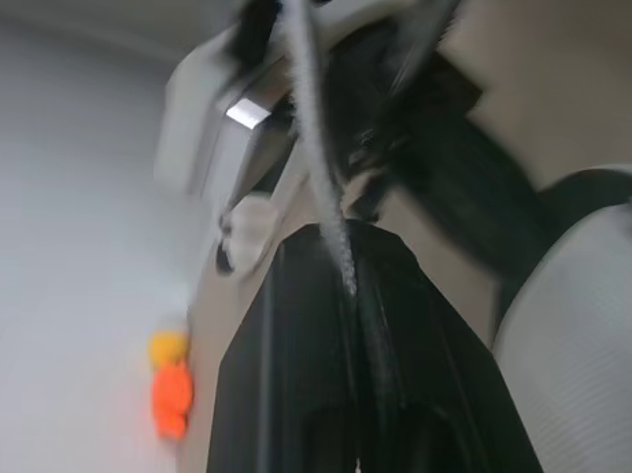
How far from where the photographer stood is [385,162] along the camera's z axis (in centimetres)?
19.1

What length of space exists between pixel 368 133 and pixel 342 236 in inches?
4.24

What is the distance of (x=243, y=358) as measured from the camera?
2.47 inches

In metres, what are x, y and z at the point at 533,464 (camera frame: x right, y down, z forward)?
(0.023, 0.024, 0.060)

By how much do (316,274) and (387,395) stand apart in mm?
19

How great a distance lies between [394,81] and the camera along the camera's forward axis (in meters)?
0.17

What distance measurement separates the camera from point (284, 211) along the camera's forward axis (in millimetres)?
560

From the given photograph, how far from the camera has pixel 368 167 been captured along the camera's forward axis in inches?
7.65

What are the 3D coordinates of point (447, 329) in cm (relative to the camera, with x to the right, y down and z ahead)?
(1.6, 1.1, 6.7)

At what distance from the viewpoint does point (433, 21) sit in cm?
16.2

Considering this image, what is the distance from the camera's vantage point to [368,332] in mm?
66

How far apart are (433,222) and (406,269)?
0.12 metres

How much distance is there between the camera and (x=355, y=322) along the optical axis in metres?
0.07

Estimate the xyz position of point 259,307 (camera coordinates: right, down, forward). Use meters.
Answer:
(-0.007, 0.009, 0.068)

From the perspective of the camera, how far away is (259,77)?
0.15m
